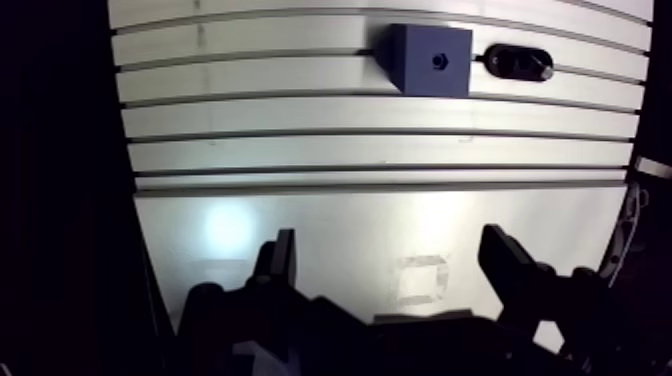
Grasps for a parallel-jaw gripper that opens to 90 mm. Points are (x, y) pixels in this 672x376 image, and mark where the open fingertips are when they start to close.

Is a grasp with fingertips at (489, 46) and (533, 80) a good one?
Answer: No

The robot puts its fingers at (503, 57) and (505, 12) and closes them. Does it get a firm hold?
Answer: No

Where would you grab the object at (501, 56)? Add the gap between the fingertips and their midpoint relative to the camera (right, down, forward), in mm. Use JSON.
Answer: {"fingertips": [[517, 86], [522, 43]], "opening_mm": 59, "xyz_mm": [258, -165, 431]}

